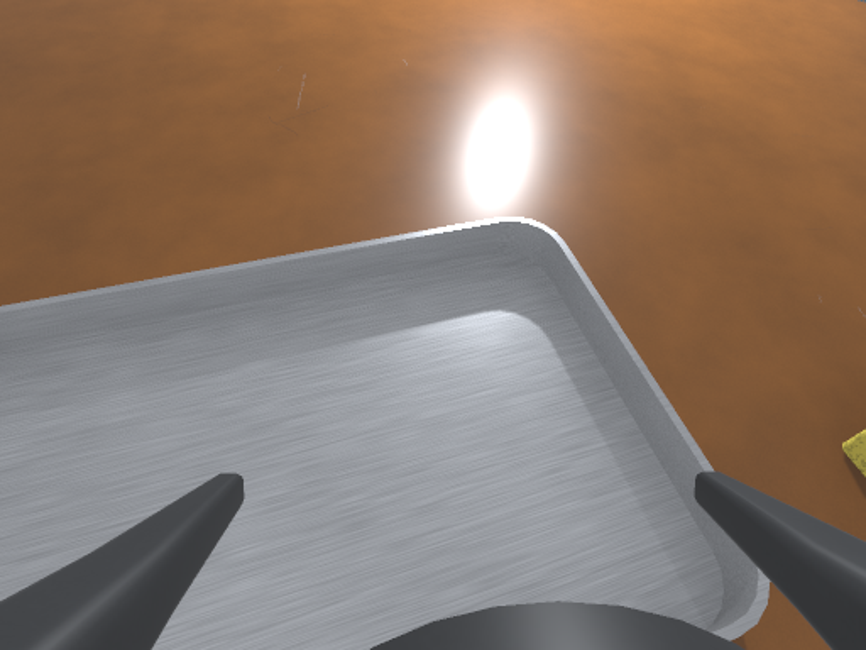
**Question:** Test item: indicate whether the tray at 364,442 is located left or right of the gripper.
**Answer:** Going by the photo, left.

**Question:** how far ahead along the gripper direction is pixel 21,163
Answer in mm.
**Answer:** Pixel 21,163 is 177 mm ahead.

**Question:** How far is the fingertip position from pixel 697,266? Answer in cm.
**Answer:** Something like 19.8 cm.

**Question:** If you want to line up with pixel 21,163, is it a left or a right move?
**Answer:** Left, as far as I can tell.

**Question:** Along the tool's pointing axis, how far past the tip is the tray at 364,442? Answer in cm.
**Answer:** 7.2 cm from the fingertips.

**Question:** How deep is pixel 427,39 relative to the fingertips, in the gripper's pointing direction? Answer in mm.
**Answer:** 300 mm or so.

